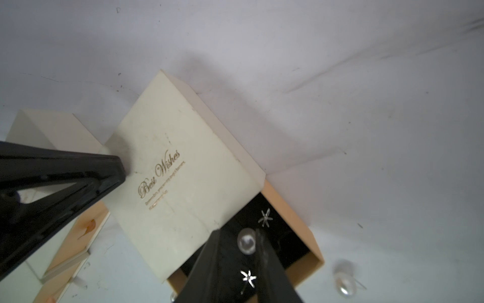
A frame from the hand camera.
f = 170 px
the round pearl earring at pixel (x=246, y=241) offset from the gripper tips along pointing direction	8 millimeters
the jewelry box at pixel (x=183, y=162) offset above or below gripper aim (wrist camera)	up: 34 millimeters
the round pearl earring at pixel (x=246, y=241) left-right offset relative to the gripper	right: 5 millimeters
the jewelry box at pixel (x=183, y=162) lateral offset relative to the gripper	left: 34 millimeters
